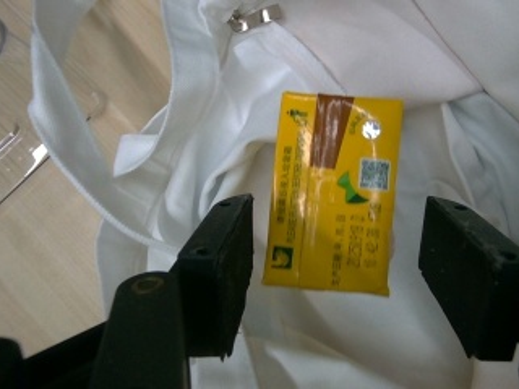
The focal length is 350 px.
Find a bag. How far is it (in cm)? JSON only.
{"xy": [514, 75], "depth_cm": 17.2}
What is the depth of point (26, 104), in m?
0.225
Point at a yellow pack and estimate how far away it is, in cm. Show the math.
Position in the image: (328, 255)
Edge pixels: (325, 288), (340, 96)
Apparent size = √((340 − 325)² + (288 − 96)²) = 193 px
Real size ≈ 6.1 cm
Distance from the camera = focal length × real size ÷ apparent size = 350 × 6.1 ÷ 193 = 11.1 cm
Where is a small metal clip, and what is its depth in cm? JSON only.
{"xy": [242, 21], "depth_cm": 21.2}
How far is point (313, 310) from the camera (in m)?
0.205
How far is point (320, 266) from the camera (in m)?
0.109
